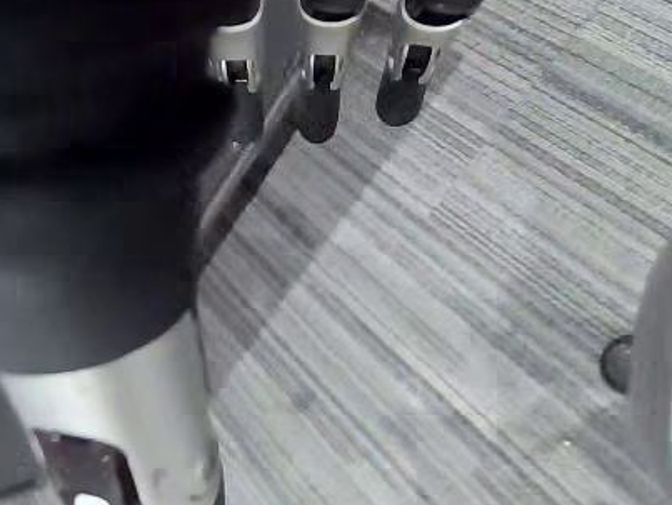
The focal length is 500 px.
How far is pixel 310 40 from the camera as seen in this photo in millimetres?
133

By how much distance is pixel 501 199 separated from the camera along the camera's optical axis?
2.104 ft

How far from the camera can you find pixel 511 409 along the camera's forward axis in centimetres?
62.9

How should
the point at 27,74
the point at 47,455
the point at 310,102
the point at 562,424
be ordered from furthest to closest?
the point at 562,424
the point at 310,102
the point at 47,455
the point at 27,74

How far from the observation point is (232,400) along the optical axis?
793 mm

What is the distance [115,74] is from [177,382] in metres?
0.045

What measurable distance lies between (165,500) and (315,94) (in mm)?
120

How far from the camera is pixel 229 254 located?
82.5cm

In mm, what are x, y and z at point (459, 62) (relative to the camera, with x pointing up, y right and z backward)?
(247, 157, -679)

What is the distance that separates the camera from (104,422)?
0.217 ft

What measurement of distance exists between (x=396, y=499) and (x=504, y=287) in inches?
12.05

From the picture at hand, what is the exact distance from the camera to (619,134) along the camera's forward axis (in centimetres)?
59.6

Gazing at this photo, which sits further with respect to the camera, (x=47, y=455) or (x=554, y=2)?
(x=554, y=2)

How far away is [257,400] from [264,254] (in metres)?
0.229

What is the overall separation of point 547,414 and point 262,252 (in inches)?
17.33

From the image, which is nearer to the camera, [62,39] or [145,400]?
[62,39]

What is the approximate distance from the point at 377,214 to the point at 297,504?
0.433m

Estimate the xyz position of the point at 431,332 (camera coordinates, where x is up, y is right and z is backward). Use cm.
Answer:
(-10.3, 12.1, -67.5)

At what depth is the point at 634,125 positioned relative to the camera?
1.945 ft

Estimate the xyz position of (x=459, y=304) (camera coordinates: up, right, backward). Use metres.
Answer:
(-0.065, 0.153, -0.665)

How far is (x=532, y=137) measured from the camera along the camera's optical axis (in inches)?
24.85

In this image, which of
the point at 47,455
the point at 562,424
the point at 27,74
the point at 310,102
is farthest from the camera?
the point at 562,424

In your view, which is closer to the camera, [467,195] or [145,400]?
[145,400]
